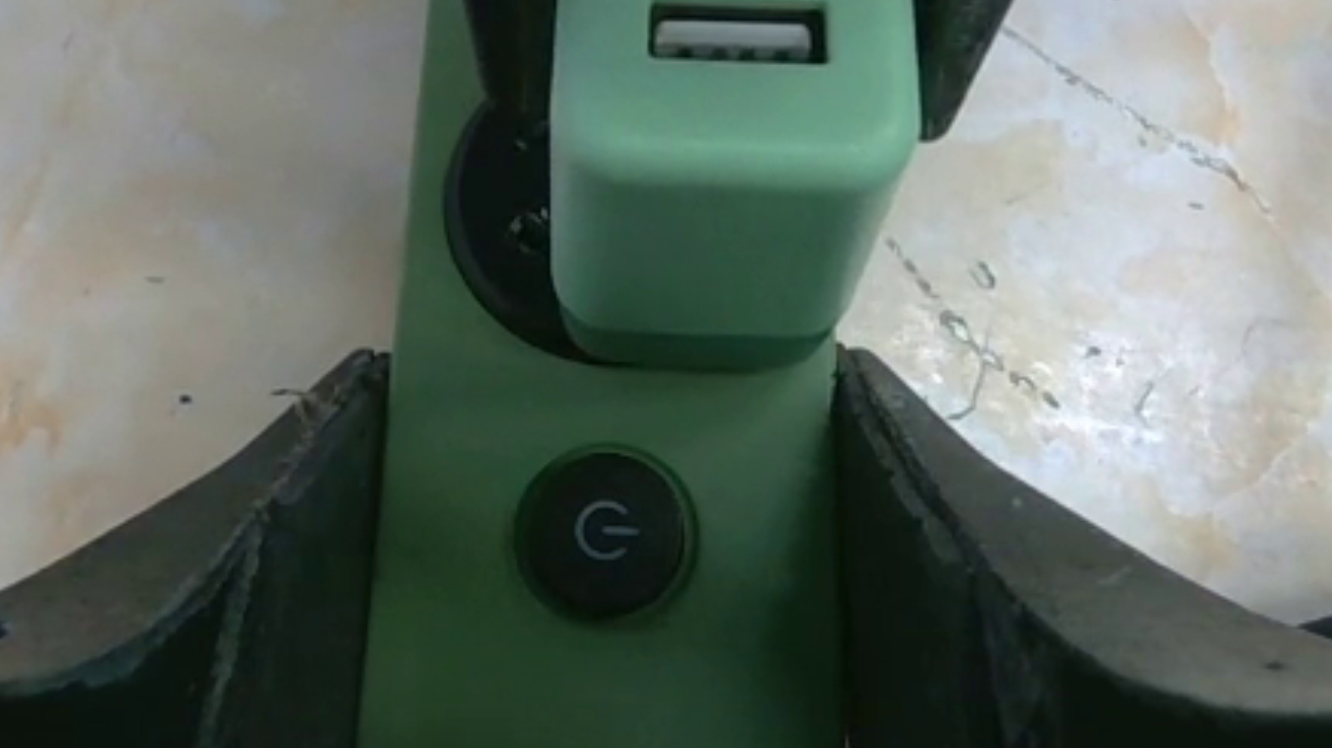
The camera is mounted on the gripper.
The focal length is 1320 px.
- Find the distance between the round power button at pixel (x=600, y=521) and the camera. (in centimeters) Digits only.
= 12.3
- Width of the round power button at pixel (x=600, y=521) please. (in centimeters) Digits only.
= 1.6
